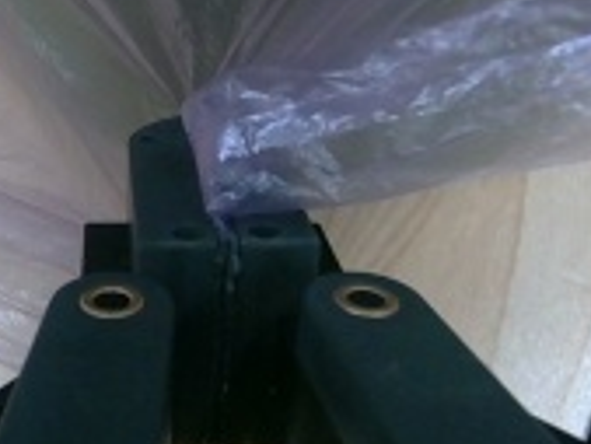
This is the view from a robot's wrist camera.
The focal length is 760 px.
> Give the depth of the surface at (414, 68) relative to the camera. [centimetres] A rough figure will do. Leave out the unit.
11
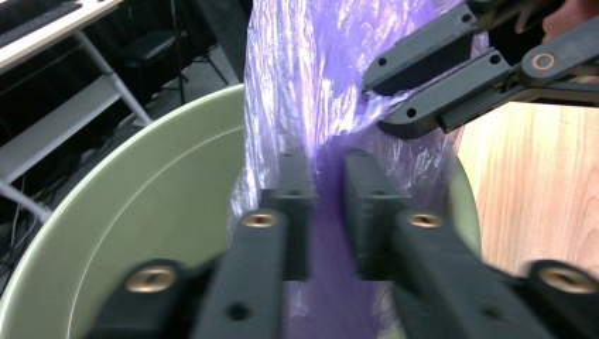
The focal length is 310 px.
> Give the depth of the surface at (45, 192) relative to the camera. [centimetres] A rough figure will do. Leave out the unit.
172
